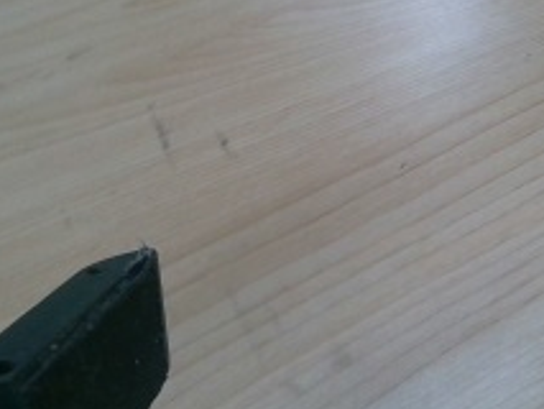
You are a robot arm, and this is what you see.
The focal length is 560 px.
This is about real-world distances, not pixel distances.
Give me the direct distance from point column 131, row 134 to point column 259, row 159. ~5.8 cm
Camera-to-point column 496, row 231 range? ~17.4 cm
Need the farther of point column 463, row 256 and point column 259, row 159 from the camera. point column 259, row 159
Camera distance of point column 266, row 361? ~16.4 cm
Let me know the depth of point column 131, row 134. ~24.0 cm
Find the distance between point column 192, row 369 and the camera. ~16.7 cm
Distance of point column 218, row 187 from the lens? ~21.2 cm
